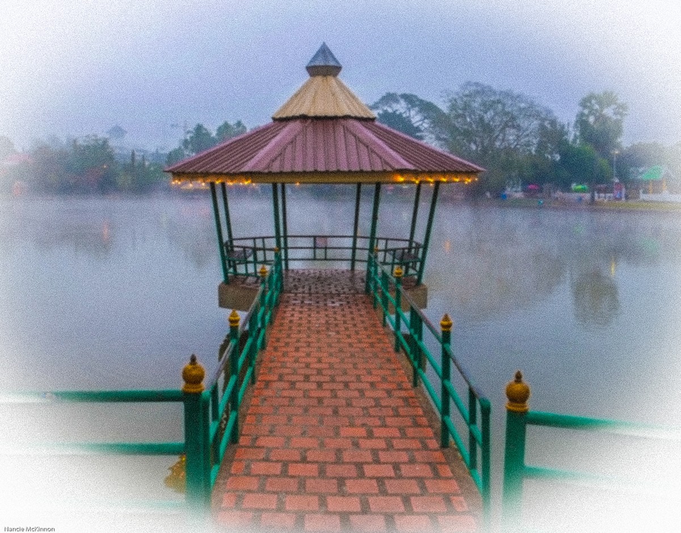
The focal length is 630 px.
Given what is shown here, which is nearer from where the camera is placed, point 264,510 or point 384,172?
point 264,510

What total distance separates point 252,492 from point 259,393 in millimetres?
2157

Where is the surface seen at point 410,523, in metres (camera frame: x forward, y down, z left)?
(4.09, 1.66, -0.45)

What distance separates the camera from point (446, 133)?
64.3 m

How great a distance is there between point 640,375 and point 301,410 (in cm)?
1296

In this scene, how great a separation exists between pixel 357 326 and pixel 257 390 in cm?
325

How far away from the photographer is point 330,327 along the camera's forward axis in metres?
9.57

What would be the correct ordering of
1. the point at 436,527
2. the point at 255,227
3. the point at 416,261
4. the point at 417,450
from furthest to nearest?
the point at 255,227, the point at 416,261, the point at 417,450, the point at 436,527

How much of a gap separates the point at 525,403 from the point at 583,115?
7495 centimetres

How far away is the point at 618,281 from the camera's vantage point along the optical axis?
2886 cm

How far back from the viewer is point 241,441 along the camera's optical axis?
5.29m

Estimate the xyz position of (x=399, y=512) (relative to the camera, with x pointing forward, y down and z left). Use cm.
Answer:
(420, 164, -39)

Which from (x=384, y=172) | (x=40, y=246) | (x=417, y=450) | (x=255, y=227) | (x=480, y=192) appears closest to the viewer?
(x=417, y=450)

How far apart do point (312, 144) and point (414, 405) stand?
6.71m

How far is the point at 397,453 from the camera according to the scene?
5.12 meters

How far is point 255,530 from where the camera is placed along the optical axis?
4.02 meters

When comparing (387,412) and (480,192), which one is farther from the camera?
(480,192)

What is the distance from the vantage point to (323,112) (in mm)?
12727

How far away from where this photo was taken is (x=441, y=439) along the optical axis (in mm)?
5219

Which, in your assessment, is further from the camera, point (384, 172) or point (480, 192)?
point (480, 192)

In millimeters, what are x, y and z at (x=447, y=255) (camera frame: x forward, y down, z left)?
(37844, -646, -6405)

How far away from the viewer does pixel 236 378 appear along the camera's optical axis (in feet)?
16.9

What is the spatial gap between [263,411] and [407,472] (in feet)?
5.88
